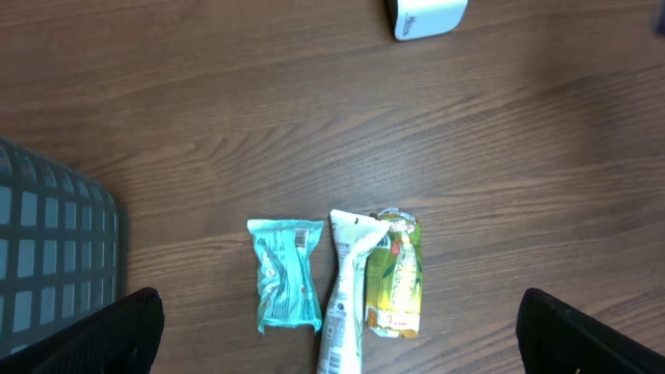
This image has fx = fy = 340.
To touch the yellow-green packet @ (396, 258) and then the teal packet @ (285, 238), should the gripper travel to the left or right?
1) left
2) right
1
To find the teal packet @ (285, 238) in the image after spotting the yellow-green packet @ (396, 258), should I look right or left?
1) right
2) left
2
If the photo were rotated 90 degrees clockwise, which would be further right: the white packet @ (358, 232) or the barcode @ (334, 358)?
1) the barcode
2) the white packet
2
